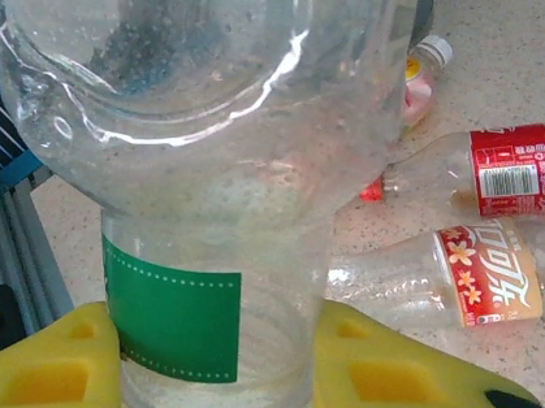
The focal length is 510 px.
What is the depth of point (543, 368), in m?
0.304
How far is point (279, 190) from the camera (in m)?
0.065
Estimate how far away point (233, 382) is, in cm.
7.4
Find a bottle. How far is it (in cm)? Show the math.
Position in the image: (485, 272)
Endpoints: (470, 225), (484, 324)
Span in the image = √((484 − 470)² + (324 − 225)²) = 100 px
Actual span ≈ 5.9 cm
Distance from the camera = focal length × actual span ÷ span in the image = 510 × 5.9 ÷ 100 = 30.1 cm
